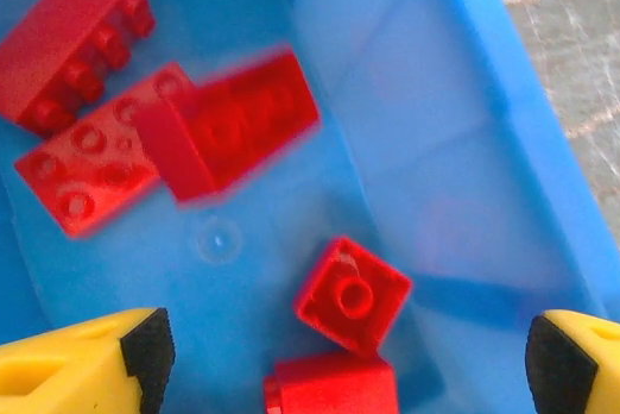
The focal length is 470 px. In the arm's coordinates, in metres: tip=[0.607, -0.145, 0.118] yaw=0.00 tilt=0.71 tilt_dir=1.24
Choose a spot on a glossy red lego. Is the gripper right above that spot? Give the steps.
Glossy red lego: at (48, 70)
Spot straight below the gripper: (297, 300)
Error right in the picture: about -0.084 m
Error up in the picture: about 0.075 m
Picture right, in the arm's axes = (cos(yaw), sin(yaw)) = (cos(0.00), sin(0.00)) = (1.000, 0.000)
Picture up, in the arm's axes = (-sin(yaw), cos(yaw)) = (0.000, 1.000)
Move = error right * picture right + error up * picture up = -0.084 * (1.000, 0.000) + 0.075 * (0.000, 1.000) = (-0.084, 0.075) m
Goal = tip + move = (0.607, -0.145) + (-0.084, 0.075) = (0.523, -0.070) m
Length of the move = sqrt((-0.084)^2 + 0.075^2) = 0.113 m
Lined up (within 0.02 m)? 0.113 >= 0.02, so no
